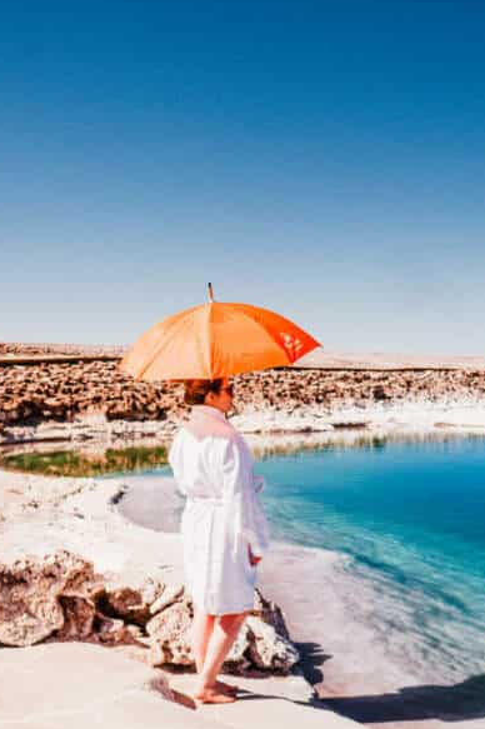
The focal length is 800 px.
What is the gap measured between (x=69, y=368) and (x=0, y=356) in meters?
12.0

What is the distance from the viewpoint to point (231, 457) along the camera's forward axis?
4.67m

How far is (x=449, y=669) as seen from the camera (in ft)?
23.4

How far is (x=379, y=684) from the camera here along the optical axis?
262 inches

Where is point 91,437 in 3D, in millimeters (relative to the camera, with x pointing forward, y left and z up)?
(26212, 4861, -2386)

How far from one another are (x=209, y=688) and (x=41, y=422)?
2387 centimetres

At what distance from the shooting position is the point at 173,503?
47.4 feet

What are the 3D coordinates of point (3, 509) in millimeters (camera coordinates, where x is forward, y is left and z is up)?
(10720, 3150, -1930)

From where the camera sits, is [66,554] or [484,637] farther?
[484,637]

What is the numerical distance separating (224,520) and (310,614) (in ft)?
14.1

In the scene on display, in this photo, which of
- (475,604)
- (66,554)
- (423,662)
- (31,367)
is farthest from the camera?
(31,367)

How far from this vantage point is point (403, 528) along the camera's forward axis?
14053mm

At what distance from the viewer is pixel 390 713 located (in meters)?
6.02

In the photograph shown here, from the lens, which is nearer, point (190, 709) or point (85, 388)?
point (190, 709)

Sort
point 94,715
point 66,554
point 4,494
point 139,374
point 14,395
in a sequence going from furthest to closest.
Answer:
point 14,395 → point 4,494 → point 66,554 → point 139,374 → point 94,715

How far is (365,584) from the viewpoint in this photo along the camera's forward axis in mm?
9970

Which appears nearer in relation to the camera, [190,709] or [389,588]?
[190,709]

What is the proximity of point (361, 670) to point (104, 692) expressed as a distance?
3220mm

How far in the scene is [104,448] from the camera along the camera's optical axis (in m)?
23.5

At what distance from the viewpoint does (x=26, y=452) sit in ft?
72.5

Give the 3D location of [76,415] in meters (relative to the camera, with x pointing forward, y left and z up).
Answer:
(29.30, 5.96, -1.89)

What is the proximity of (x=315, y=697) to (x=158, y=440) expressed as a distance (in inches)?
796

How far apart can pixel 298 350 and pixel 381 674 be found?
3.35m
